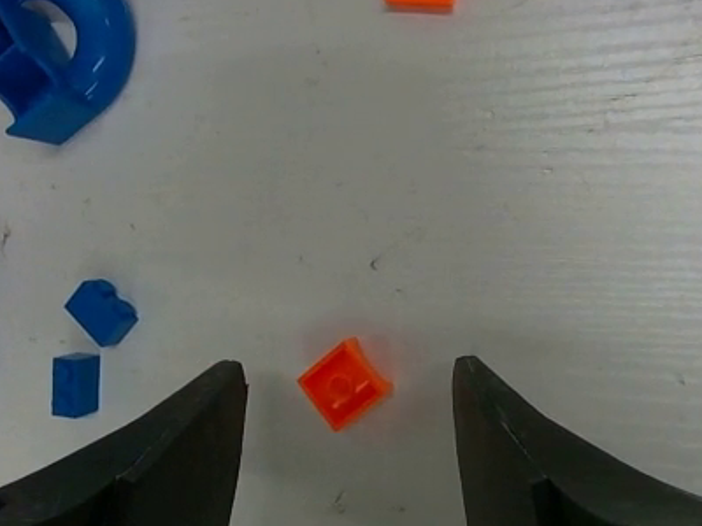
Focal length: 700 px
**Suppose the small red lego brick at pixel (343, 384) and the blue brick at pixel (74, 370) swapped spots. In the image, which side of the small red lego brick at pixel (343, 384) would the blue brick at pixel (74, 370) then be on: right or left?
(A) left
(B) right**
(B)

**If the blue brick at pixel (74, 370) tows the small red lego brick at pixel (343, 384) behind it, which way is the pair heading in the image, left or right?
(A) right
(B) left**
(B)

